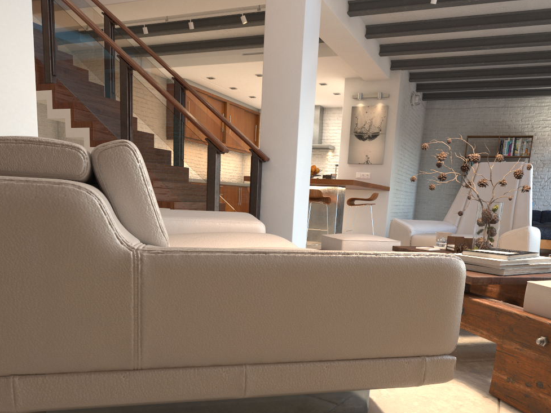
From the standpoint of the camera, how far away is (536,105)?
1125 centimetres

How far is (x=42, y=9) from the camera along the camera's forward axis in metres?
5.49

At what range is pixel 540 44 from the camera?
24.3 feet

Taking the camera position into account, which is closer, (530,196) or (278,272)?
(278,272)

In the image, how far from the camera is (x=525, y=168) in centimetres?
392

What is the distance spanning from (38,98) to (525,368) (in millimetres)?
5483

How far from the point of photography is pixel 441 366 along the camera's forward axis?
45.6 inches

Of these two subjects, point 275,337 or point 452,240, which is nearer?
point 275,337

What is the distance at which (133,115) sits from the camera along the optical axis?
5.09m

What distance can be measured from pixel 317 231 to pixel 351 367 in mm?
6435

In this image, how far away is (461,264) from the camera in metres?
1.18

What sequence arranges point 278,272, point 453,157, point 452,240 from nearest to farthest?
point 278,272
point 452,240
point 453,157

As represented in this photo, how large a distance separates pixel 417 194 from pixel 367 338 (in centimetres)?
1158

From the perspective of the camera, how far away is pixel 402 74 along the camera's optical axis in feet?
30.4

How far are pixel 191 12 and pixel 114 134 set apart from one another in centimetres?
217

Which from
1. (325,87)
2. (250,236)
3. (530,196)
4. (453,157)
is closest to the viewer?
(250,236)

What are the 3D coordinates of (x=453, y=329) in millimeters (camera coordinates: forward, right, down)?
(1170, 436, 297)

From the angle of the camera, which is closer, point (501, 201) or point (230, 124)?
point (501, 201)

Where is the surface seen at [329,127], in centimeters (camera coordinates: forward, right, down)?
(1251, 130, -187)

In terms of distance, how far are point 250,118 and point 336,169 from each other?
8.29 ft

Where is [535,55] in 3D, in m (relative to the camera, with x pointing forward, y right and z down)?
(8.25, 4.04, -2.30)

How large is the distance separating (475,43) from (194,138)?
5.02m

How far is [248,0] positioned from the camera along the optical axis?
6281mm
